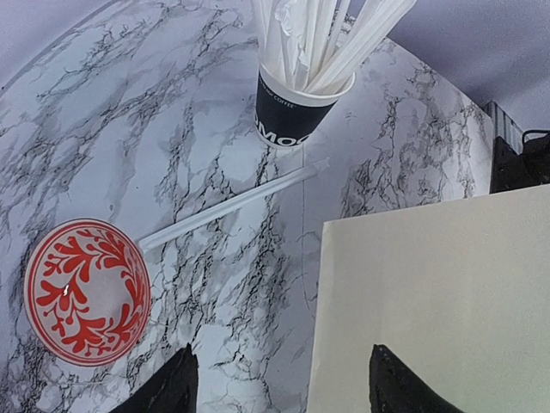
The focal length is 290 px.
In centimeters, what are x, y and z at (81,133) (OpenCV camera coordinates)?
(-23.0, -9.1, 27.3)

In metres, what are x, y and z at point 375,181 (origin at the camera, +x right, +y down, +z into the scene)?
(0.114, -0.037, 0.337)

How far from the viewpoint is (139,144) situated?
0.286m

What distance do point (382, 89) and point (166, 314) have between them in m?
0.414

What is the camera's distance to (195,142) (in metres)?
0.301

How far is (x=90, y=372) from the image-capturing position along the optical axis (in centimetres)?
20.4

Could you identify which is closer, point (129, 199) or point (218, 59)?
point (129, 199)

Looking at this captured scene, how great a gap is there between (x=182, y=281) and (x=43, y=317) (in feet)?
0.439

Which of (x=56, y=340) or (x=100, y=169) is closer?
(x=56, y=340)

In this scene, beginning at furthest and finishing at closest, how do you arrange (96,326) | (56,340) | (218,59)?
(218,59), (96,326), (56,340)

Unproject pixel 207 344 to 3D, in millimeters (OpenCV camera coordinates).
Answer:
(-66, 120, 241)

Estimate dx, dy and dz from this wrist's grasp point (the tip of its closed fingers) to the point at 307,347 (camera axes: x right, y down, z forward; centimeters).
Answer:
(2.5, 7.7, 16.7)

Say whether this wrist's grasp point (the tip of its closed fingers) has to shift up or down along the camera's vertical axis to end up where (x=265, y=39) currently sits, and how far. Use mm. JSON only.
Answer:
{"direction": "up", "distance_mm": 182}

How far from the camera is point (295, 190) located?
1.014 ft

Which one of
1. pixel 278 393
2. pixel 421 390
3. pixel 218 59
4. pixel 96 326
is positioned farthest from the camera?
pixel 218 59

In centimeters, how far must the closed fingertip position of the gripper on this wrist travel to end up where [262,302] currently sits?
17.6

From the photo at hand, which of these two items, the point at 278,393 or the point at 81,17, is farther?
the point at 81,17

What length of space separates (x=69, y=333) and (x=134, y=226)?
0.120m

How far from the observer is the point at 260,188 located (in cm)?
29.7

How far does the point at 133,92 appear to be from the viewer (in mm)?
305

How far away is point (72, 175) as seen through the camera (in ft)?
0.845

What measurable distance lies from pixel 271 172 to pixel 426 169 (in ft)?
0.721

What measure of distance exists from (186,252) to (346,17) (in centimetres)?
48.6

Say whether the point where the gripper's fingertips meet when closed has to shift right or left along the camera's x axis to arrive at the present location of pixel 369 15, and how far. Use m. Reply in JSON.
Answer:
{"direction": "right", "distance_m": 0.072}

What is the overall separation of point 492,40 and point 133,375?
761 mm

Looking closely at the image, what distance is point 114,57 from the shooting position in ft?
1.035

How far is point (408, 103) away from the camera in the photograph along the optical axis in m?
0.402
